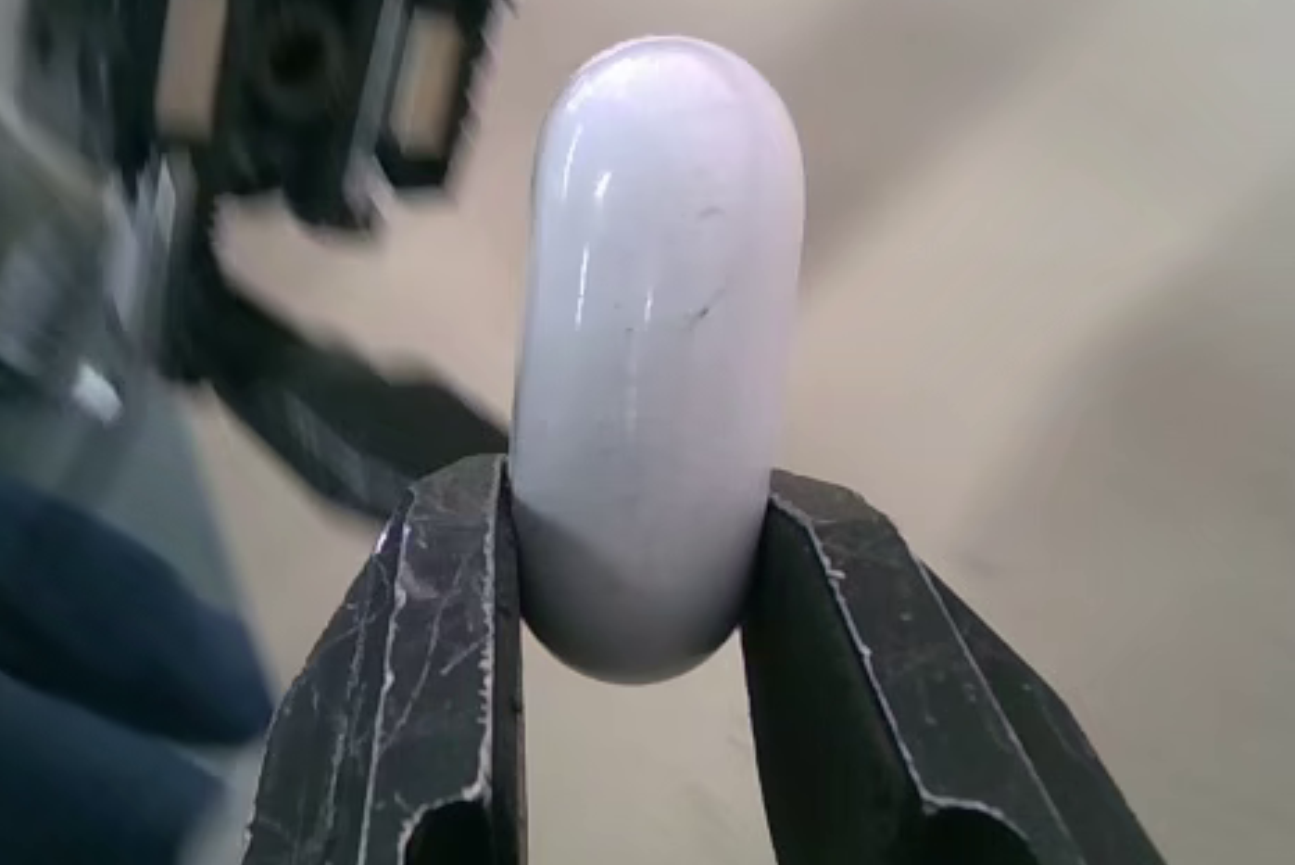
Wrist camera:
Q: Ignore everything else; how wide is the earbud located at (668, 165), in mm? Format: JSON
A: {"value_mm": 20}
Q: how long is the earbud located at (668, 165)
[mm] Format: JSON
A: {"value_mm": 48}
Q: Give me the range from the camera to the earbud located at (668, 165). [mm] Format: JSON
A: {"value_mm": 78}
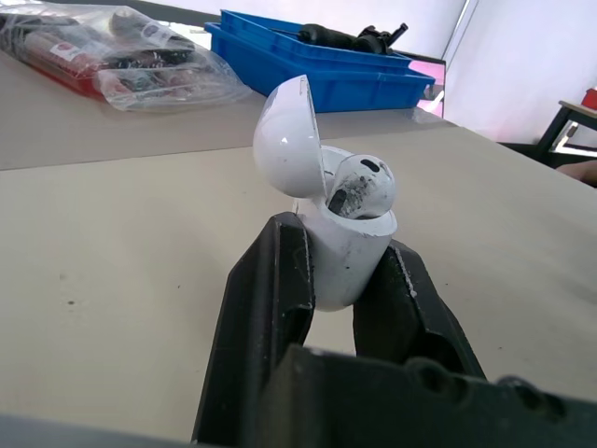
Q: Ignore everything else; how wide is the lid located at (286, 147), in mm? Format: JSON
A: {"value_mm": 13}
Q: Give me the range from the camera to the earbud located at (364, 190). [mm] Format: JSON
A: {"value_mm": 70}
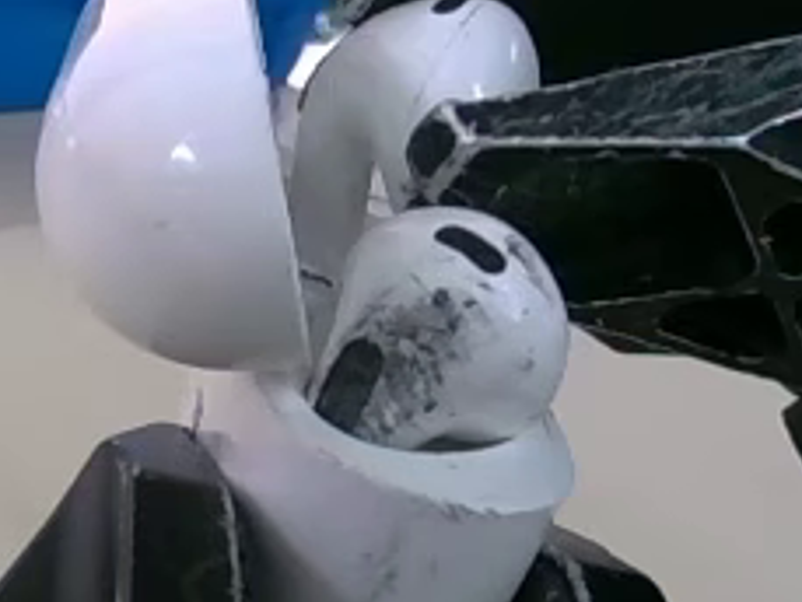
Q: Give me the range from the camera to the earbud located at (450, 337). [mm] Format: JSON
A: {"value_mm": 71}
